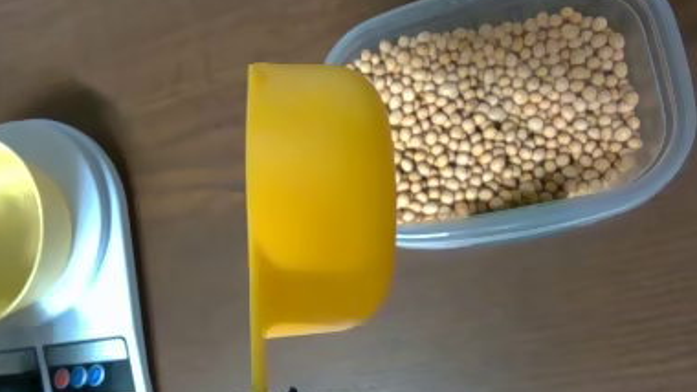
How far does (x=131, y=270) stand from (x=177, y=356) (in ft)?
0.214

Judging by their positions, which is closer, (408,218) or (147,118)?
(408,218)

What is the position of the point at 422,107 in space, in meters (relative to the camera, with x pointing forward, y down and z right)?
(0.311, -0.044, 0.035)

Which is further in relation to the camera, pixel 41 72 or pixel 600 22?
pixel 41 72

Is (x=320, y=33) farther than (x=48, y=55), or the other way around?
(x=48, y=55)

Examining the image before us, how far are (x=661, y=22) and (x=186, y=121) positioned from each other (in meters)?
0.269

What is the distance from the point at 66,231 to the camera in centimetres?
34.6

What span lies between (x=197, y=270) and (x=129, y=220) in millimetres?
62

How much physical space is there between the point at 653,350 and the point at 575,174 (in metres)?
0.106

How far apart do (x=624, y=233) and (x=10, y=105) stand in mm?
423

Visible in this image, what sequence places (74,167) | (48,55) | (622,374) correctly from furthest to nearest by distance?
1. (48,55)
2. (74,167)
3. (622,374)

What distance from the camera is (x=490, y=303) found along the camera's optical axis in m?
0.350

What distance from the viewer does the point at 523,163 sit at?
1.020 feet

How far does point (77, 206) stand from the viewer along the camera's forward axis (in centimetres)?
36.1

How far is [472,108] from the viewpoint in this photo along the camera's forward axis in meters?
0.314

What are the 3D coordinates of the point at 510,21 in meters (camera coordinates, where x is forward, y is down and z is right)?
(0.317, -0.086, 0.078)

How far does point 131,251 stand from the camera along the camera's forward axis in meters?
0.378

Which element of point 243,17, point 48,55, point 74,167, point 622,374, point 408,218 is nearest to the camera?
point 408,218

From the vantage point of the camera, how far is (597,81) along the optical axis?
315mm

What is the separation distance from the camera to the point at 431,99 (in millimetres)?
312

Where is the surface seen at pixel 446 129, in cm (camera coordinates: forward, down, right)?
(31.1, -3.3, 4.7)

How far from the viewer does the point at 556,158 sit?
31.3 cm

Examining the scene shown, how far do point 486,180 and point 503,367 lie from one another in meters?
0.112
